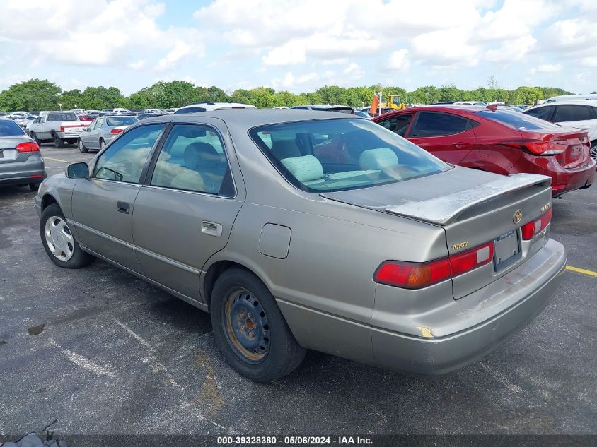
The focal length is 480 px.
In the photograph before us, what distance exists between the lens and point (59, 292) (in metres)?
4.31

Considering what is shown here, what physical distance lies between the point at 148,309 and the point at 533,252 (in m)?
2.89

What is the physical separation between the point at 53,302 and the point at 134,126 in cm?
166

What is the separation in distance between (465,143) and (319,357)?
4292 mm

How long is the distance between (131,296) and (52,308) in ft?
2.05

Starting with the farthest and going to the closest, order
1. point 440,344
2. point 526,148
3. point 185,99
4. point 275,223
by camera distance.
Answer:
point 185,99 → point 526,148 → point 275,223 → point 440,344

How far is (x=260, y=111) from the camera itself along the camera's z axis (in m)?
3.44

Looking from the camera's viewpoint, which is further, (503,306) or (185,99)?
(185,99)

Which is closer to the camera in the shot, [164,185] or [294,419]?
[294,419]

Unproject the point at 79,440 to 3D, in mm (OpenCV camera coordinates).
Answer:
(-1092, 1083, 2392)

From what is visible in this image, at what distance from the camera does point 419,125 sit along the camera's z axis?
7099 millimetres

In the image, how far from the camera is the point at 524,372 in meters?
2.93

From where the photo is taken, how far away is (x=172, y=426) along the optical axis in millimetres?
2492

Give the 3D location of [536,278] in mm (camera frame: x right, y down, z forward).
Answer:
(1318, 305, 2657)

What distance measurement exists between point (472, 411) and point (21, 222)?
682cm

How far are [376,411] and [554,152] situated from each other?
456cm

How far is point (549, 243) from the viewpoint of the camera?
3.13 metres

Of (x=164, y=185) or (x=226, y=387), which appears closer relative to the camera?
(x=226, y=387)

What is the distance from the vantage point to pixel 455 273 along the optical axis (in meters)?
2.22

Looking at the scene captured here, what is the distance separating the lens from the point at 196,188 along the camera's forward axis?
3.11 metres

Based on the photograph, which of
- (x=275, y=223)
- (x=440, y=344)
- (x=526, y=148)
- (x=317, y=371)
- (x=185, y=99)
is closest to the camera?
(x=440, y=344)

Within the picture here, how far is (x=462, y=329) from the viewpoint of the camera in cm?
216

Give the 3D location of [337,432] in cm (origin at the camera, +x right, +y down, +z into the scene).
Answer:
(20, 106, 243)
